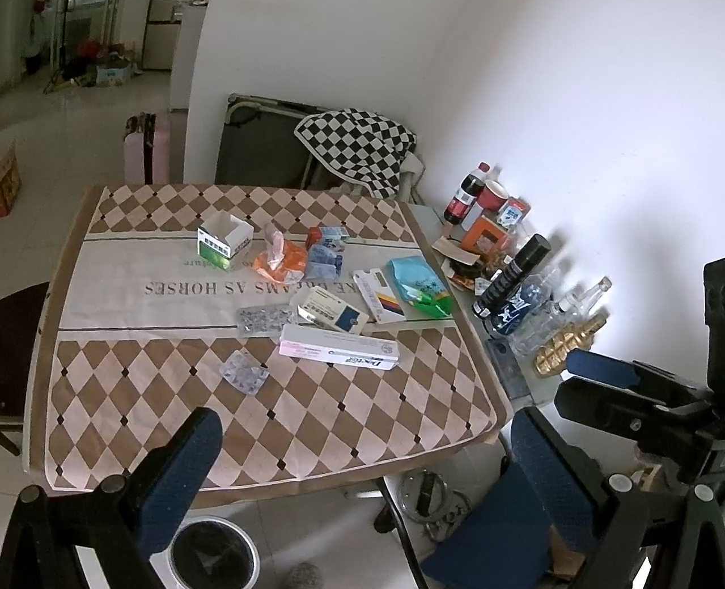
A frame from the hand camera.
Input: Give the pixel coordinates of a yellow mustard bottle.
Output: I can't tell, because I don't see any yellow mustard bottle.
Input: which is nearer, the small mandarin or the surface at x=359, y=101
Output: I don't see the small mandarin anywhere in the frame.
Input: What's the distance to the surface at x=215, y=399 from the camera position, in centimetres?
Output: about 49.8 cm
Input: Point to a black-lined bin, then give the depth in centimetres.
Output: x=215, y=559, 72.9 cm
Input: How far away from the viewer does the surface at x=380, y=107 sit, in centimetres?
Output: about 131.4 cm
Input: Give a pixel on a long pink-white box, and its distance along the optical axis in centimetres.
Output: x=338, y=348, 59.5 cm
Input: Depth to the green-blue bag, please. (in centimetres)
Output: about 80.4 cm
